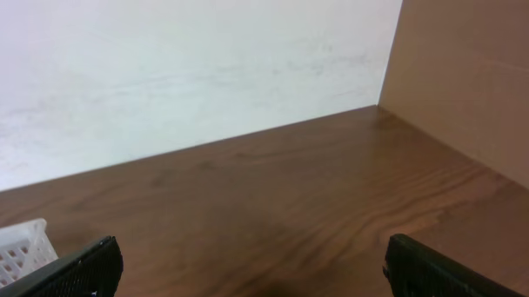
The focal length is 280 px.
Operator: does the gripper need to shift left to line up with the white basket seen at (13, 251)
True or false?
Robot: True.
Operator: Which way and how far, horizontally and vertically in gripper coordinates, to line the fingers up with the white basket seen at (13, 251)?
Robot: Left: 27.7 cm / down: 16.9 cm.
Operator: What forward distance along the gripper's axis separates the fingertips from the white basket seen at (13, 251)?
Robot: 17.8 cm.
